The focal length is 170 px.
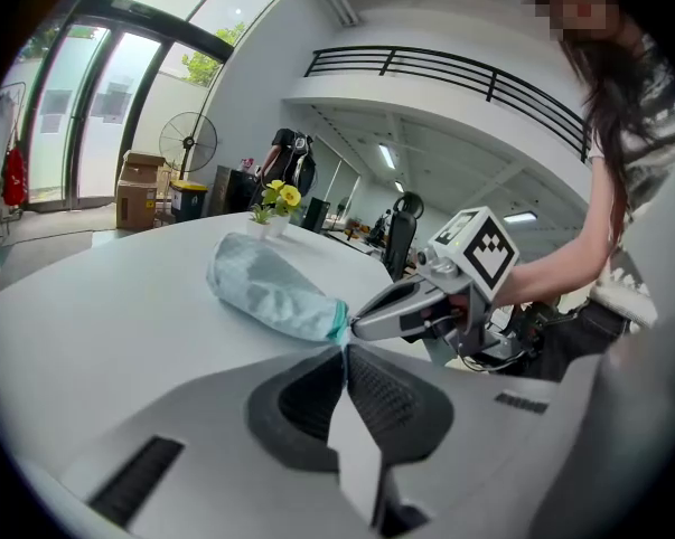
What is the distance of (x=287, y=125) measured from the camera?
101.83 inches

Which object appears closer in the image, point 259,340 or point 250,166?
point 259,340

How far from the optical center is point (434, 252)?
0.186 meters

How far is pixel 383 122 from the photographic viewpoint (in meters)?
2.376

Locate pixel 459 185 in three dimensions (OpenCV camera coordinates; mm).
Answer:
(2955, -2040, 3259)

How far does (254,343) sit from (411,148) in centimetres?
352.6

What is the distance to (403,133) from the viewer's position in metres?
2.412

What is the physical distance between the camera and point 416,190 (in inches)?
206.30

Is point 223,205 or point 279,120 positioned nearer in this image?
point 223,205

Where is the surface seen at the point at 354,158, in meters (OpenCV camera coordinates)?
(0.534, -3.641, 4.858)

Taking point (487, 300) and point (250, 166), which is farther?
point (250, 166)

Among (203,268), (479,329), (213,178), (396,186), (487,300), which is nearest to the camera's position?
(487,300)

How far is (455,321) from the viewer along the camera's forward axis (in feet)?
0.540

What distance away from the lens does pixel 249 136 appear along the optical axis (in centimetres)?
219.5

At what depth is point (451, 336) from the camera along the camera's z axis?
166mm

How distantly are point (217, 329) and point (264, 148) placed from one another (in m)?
3.526

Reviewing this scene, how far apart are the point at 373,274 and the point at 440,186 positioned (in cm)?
501.9

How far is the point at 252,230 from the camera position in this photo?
0.394 meters

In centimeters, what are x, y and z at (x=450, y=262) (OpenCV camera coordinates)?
(12.0, -0.7, 15.9)

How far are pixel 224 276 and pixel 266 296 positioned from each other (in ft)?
0.177

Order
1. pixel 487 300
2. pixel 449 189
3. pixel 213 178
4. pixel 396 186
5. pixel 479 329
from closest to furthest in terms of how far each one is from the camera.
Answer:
pixel 487 300
pixel 479 329
pixel 213 178
pixel 449 189
pixel 396 186

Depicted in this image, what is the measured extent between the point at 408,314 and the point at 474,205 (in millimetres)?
5564

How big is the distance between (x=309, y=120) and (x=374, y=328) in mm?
4298
